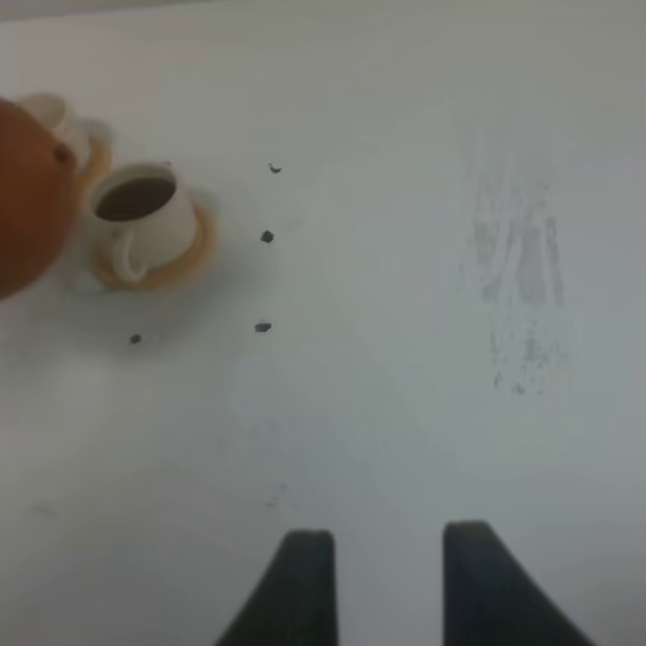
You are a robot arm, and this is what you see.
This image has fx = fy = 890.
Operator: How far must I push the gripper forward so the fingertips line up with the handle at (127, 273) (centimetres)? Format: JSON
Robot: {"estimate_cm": 38.1}
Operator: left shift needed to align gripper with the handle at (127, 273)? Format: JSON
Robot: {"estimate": true}
